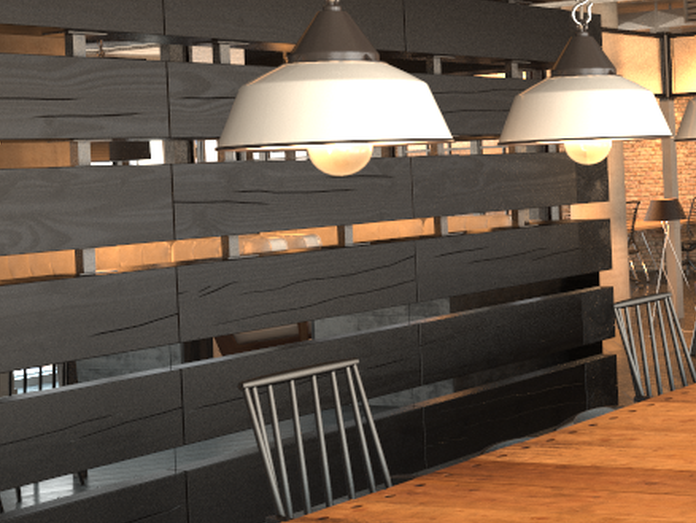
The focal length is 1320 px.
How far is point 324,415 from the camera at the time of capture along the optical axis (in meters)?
6.30

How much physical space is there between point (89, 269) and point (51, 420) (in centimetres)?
56

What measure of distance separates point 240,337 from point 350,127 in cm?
382

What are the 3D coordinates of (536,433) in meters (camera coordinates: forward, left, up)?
(7.26, -0.92, -0.91)

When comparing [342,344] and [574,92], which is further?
[342,344]

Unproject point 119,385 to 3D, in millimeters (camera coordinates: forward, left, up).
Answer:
(5580, 733, -432)

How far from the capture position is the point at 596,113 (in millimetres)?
2701

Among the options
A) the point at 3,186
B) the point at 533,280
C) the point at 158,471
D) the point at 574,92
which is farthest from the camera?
the point at 533,280

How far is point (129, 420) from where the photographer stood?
5.61m

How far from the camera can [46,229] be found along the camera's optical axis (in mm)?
5383

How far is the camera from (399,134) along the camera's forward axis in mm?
2250

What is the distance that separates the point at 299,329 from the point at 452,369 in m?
0.88

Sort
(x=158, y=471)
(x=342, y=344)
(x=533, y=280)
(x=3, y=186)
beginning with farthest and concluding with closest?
(x=533, y=280)
(x=342, y=344)
(x=158, y=471)
(x=3, y=186)

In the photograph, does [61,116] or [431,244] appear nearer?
[61,116]

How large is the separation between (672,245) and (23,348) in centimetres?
824

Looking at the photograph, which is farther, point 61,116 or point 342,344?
point 342,344

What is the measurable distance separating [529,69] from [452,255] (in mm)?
1539

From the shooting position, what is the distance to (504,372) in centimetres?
709

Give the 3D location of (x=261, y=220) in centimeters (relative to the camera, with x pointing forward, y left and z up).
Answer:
(599, 32, 17)

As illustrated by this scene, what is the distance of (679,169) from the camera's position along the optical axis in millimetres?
18065

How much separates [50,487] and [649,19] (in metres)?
9.05

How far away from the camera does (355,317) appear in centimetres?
641

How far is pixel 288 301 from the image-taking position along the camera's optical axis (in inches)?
240
